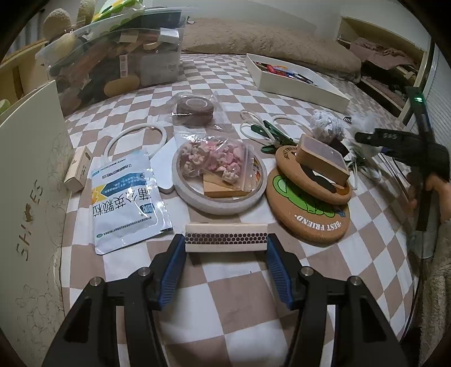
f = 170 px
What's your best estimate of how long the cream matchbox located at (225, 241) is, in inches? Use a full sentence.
Measured along its longest side, the cream matchbox located at (225, 241) is about 2.1 inches.
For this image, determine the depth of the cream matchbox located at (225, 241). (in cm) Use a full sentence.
The cream matchbox located at (225, 241) appears at a camera distance of 10.8 centimetres.
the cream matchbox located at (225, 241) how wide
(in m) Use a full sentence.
The estimated width of the cream matchbox located at (225, 241) is 0.019 metres.
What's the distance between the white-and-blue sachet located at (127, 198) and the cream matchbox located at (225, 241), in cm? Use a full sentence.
Measured point to point, the white-and-blue sachet located at (127, 198) and the cream matchbox located at (225, 241) are 8.8 centimetres apart.
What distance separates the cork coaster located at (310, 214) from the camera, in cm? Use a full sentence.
The camera is separated from the cork coaster located at (310, 214) by 13.5 centimetres.
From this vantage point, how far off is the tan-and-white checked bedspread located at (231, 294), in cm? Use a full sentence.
The tan-and-white checked bedspread located at (231, 294) has a depth from the camera of 10.2 centimetres.
